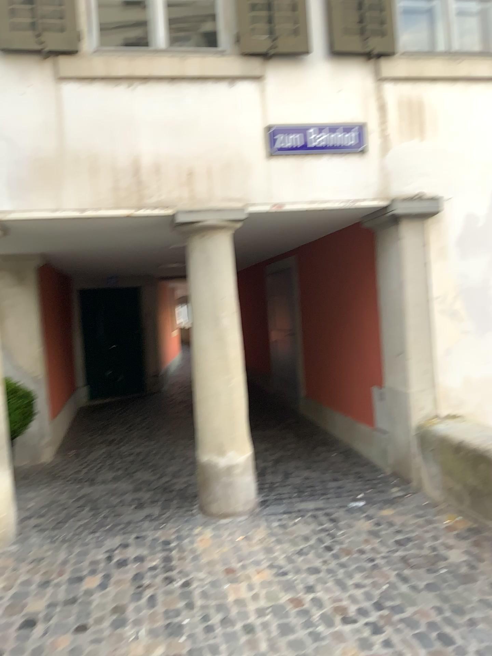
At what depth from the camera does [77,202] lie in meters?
3.75

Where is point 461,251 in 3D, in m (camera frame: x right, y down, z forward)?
(1.66, -0.58, 4.25)

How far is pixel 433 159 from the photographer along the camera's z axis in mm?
4270

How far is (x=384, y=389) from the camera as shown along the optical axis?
4555 millimetres

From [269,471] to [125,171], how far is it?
9.26 ft

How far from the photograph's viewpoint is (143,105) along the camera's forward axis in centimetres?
384

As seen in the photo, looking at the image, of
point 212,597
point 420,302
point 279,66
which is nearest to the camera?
point 212,597

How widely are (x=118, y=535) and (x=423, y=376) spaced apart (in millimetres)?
2559

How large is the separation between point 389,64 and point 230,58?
4.03 ft

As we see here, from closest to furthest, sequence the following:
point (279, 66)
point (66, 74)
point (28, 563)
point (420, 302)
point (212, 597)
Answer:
point (212, 597), point (28, 563), point (66, 74), point (279, 66), point (420, 302)

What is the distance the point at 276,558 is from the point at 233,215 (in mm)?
2301

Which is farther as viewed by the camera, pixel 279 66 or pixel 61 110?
pixel 279 66

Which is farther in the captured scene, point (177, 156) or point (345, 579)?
point (177, 156)

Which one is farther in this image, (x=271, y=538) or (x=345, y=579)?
(x=271, y=538)

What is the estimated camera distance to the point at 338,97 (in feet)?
13.5

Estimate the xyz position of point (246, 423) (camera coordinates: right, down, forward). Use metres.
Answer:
(-0.01, 0.74, 4.20)

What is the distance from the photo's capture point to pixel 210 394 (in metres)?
3.98

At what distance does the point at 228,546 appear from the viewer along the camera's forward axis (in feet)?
11.5

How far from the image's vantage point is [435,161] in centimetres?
427

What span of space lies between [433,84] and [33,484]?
472 cm

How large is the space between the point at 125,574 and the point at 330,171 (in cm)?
308

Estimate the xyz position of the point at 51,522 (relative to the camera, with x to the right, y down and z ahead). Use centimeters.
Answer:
(-145, 145, 404)

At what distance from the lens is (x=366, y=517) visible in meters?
3.84
